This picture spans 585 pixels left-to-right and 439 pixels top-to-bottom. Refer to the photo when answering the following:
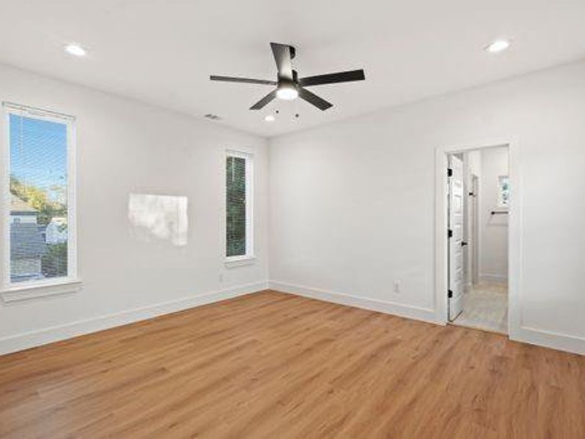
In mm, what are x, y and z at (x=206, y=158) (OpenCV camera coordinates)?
(-1339, -951, 4922)

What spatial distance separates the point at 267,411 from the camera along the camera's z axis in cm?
221

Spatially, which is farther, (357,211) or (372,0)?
(357,211)

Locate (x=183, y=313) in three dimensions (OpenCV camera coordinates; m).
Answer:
(-1.52, 1.32, 4.43)

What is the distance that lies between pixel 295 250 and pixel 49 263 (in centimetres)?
345

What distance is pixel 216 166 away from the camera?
16.6ft

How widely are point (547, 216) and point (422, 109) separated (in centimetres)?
187

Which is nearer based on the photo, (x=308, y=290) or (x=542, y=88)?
(x=542, y=88)

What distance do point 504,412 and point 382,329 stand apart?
164 centimetres

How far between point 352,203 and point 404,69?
80.6 inches

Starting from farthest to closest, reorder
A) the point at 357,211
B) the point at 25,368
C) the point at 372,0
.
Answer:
the point at 357,211 > the point at 25,368 > the point at 372,0

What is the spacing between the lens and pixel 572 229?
3.13m

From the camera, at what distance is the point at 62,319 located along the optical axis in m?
3.45

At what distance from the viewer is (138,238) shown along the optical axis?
162 inches

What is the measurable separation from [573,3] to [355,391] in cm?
323

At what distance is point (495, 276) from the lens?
6363 millimetres

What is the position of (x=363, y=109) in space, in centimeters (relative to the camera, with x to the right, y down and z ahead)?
(98, -154, 444)

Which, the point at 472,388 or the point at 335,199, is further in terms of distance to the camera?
the point at 335,199

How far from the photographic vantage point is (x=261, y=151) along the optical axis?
5835 mm

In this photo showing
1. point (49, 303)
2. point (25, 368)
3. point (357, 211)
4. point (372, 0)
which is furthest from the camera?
point (357, 211)

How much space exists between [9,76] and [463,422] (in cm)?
489

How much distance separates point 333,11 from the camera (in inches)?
91.0

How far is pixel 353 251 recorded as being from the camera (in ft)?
15.8
